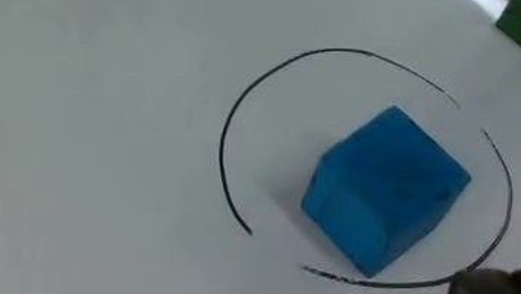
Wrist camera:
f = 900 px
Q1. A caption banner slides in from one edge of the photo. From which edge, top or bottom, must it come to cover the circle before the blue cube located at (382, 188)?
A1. Top.

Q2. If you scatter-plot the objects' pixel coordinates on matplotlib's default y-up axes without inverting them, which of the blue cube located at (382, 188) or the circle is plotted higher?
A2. The blue cube.

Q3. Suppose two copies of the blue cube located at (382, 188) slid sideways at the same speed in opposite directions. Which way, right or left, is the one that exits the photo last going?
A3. Left.

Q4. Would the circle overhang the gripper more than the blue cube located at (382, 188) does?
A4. Yes.

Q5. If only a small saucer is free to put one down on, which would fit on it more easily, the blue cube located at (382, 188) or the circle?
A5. The blue cube.

